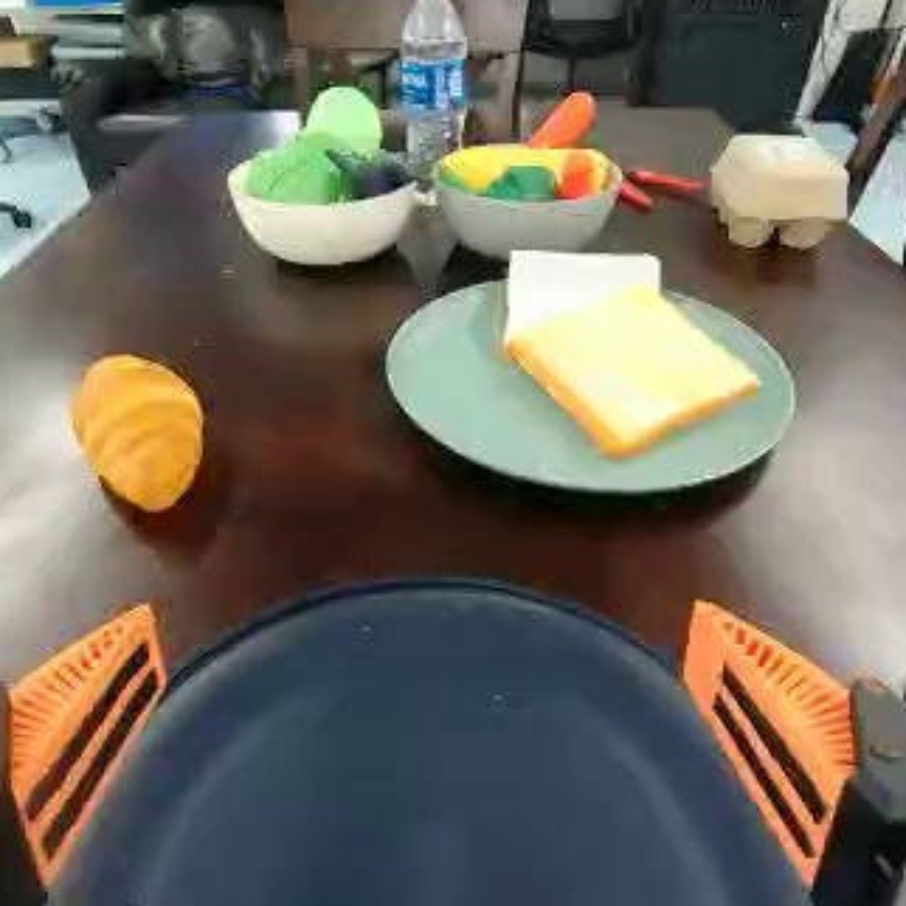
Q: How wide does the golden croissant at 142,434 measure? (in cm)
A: 8.2 centimetres
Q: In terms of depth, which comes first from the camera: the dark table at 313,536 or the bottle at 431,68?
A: The dark table
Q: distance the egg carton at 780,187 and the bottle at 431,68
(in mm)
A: 335 millimetres
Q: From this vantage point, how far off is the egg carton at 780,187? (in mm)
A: 587 millimetres
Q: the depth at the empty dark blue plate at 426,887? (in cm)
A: 22.1 centimetres
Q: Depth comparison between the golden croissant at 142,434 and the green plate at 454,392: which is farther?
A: The green plate
